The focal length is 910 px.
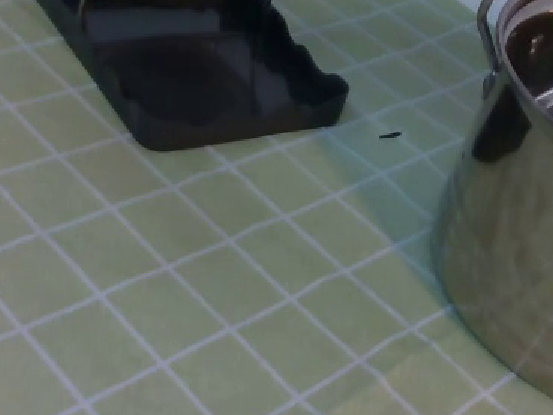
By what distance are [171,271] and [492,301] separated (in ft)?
0.53

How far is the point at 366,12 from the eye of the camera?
2.329 feet

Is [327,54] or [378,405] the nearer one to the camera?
[378,405]

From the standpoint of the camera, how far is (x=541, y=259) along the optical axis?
1.368 ft

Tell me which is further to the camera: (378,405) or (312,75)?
(312,75)

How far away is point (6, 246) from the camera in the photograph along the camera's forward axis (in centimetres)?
44.2

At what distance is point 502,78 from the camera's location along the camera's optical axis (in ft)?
1.39

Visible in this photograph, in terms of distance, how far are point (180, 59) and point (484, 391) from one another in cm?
29.4

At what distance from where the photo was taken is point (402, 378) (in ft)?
1.43

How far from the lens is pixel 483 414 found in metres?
0.43

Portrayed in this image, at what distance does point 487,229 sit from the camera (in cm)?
44.5

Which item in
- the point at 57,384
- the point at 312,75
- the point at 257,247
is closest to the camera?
the point at 57,384

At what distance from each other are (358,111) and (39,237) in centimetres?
24.3

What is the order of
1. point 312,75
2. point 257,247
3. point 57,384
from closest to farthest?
point 57,384 → point 257,247 → point 312,75

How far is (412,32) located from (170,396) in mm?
404

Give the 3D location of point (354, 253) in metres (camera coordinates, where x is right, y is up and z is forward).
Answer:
(0.043, -0.025, 0.497)

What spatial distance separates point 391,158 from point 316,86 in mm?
72

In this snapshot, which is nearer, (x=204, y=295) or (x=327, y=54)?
(x=204, y=295)

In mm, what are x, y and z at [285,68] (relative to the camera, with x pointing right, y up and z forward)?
(6, 93, 620)

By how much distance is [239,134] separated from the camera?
54.9cm

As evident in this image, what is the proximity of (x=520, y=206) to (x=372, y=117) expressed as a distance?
0.651 feet

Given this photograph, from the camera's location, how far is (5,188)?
472mm

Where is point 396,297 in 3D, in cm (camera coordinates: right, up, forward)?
(6.4, -4.8, 48.0)
